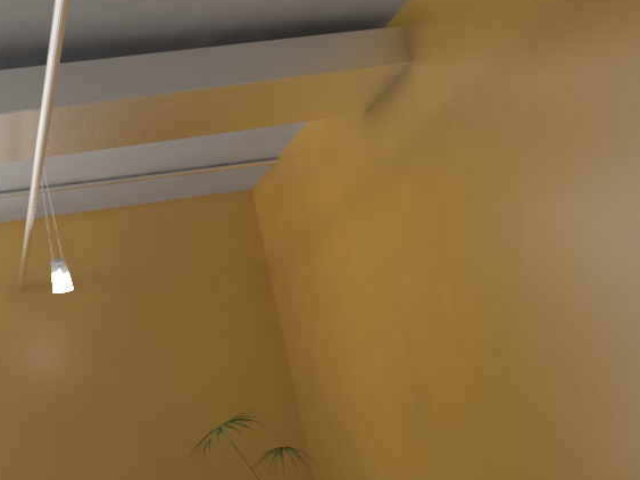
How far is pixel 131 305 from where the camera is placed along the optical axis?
1069cm

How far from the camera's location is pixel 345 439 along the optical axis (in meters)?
9.77

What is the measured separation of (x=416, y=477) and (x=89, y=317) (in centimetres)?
408

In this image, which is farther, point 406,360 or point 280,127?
point 280,127

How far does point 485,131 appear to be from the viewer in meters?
6.53

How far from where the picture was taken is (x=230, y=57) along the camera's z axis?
6928 mm

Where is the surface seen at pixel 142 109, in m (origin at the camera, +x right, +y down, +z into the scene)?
(-1.22, -0.89, 6.90)

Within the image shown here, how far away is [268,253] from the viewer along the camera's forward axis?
11196 millimetres

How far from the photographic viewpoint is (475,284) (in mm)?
6935

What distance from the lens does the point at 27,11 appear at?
20.1ft

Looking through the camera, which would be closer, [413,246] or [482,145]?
[482,145]

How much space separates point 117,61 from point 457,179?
2.42 m

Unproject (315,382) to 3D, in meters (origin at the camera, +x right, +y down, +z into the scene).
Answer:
(-0.05, 1.47, 10.34)

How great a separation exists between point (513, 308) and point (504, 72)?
4.91ft

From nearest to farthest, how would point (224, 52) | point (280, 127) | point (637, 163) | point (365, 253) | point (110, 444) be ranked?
point (637, 163) < point (224, 52) < point (365, 253) < point (280, 127) < point (110, 444)

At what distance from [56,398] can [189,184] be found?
8.60ft

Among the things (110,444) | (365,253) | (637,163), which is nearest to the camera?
(637,163)

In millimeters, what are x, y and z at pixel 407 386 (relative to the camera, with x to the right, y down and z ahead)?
(713, 1193, 8219)

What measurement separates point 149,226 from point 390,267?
3703mm

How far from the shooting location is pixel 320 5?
7.02 metres

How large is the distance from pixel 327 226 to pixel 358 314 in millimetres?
924

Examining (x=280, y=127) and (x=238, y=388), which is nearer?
(x=280, y=127)

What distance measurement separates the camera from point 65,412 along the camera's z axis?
402 inches
